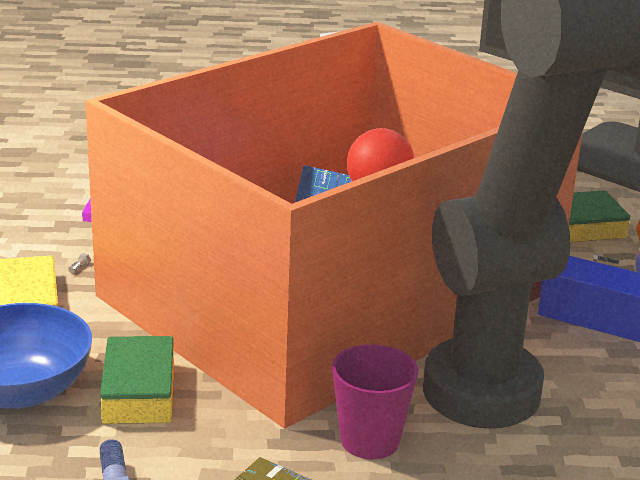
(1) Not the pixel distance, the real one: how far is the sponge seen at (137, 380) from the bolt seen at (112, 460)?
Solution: Just about 10.3 centimetres.
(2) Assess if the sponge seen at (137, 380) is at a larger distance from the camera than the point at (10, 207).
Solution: No
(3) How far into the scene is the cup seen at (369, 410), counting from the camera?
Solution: Somewhere near 106.5 centimetres.
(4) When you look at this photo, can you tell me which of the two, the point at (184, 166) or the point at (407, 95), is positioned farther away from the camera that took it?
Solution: The point at (407, 95) lies farther out.
